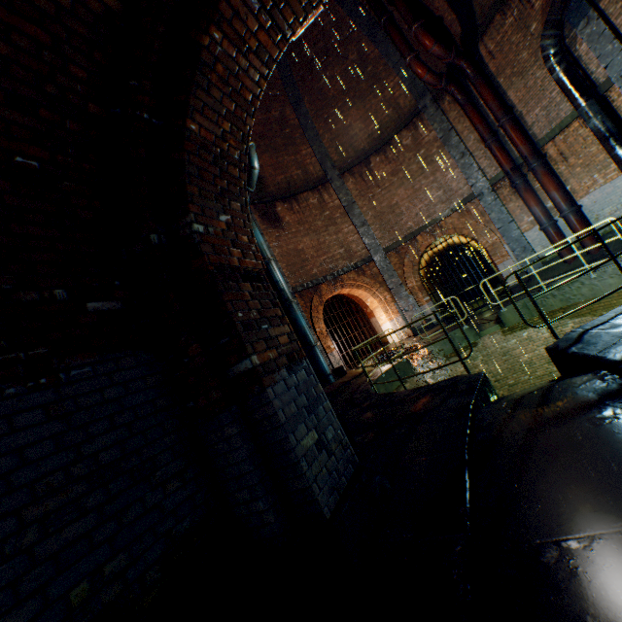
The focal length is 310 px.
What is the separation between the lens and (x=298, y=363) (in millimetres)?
2920

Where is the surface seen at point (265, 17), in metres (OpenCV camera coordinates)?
(-0.36, -2.33, 2.47)

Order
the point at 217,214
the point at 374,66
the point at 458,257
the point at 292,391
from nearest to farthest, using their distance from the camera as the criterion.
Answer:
the point at 292,391 < the point at 217,214 < the point at 374,66 < the point at 458,257

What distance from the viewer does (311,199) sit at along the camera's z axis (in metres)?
16.7

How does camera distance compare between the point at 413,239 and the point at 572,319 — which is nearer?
the point at 572,319

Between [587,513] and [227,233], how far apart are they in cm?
331

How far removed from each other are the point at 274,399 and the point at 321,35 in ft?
62.4

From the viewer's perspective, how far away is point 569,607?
4.94 feet

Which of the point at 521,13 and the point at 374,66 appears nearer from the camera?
the point at 521,13

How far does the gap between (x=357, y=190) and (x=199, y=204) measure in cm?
1552

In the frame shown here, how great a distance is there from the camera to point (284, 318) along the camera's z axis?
3125mm

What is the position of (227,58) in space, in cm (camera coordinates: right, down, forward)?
(-67, -203, 250)

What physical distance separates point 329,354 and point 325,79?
554 inches

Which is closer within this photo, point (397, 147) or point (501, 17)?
point (501, 17)

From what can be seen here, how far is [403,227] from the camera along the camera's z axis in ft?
52.5

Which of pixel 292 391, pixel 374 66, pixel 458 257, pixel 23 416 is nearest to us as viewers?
pixel 23 416

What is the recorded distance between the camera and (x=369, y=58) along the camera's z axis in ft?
50.0

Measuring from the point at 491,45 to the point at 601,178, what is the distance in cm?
660

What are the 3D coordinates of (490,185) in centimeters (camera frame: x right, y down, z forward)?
(787, -552, 1365)

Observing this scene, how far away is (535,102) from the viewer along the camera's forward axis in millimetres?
11516

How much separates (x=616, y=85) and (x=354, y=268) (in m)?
10.6

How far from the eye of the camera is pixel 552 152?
11.7 m

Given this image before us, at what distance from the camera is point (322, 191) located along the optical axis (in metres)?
16.9
